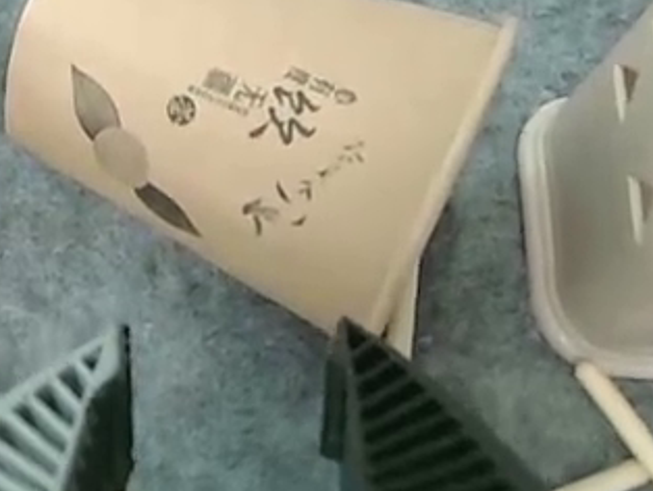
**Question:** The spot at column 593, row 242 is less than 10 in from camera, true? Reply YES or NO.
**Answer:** YES

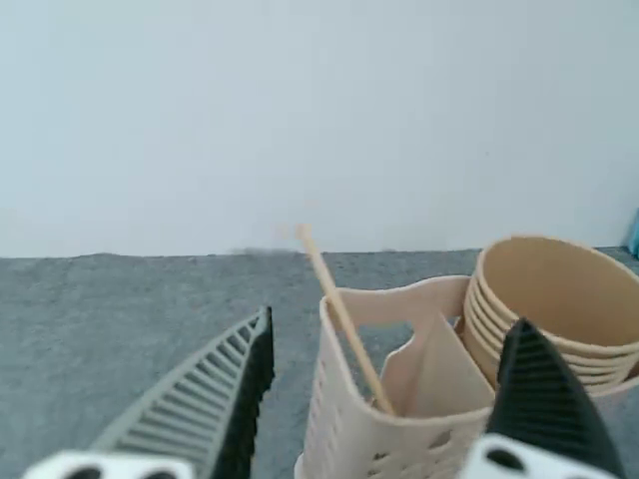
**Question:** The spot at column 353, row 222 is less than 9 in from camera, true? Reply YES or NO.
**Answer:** NO

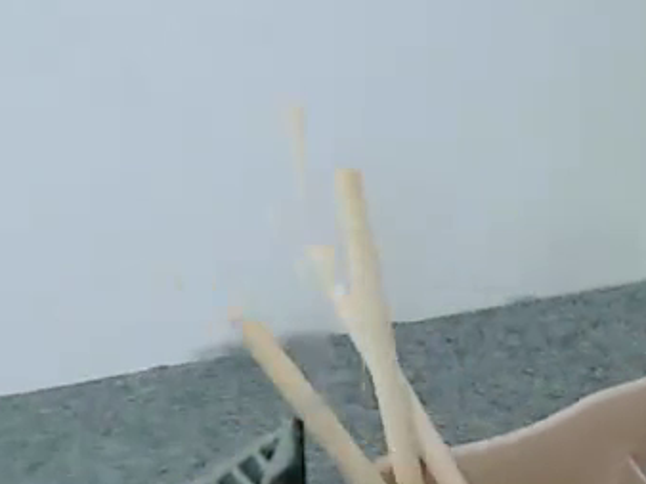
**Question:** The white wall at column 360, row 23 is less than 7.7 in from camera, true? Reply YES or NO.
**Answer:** NO

